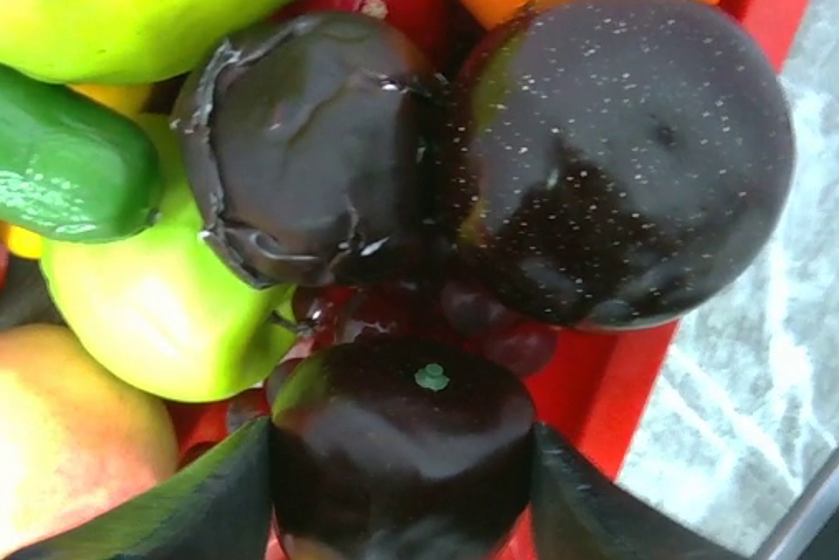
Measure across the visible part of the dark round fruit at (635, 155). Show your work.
Real size ≈ 6.1 cm
Opposite edges: (442, 155), (793, 155)
Size in pixels = 793 - 442 = 351 px
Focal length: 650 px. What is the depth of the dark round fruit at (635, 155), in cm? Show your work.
Distance = focal length · real size / size in pixels = 650 · 6.1 / 351 = 11.3 cm
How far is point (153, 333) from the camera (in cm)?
16.2
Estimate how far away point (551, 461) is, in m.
0.121
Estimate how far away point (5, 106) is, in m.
0.121
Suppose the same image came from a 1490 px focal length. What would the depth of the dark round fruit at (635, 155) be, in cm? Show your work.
Distance = focal length · real size / size in pixels = 1490 · 6.1 / 351 = 25.9 cm
